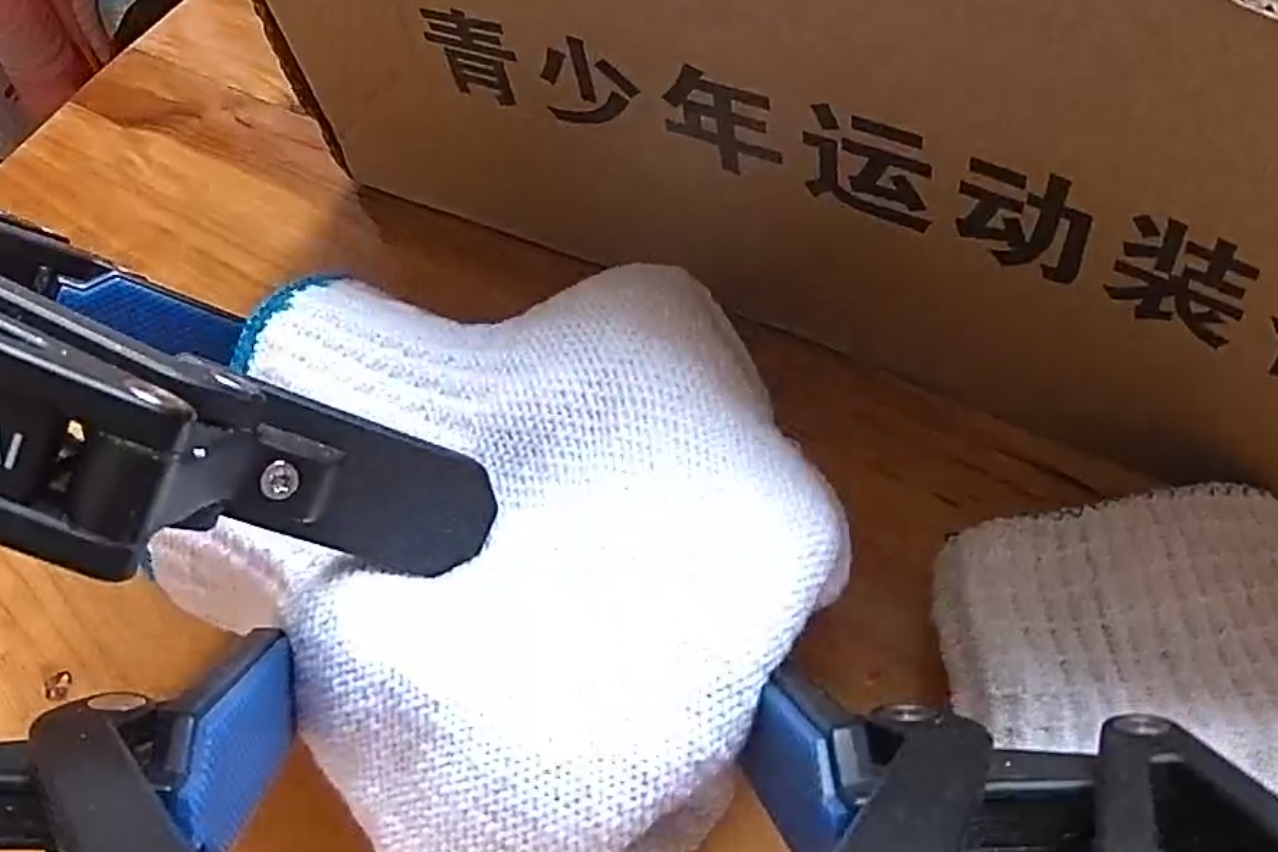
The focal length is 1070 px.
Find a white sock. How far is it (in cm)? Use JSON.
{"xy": [530, 723], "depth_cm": 12.1}
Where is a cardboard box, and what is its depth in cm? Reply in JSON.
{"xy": [1185, 228], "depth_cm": 13.5}
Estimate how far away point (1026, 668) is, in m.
0.14
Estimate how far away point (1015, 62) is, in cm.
13.3
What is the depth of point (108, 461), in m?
0.10
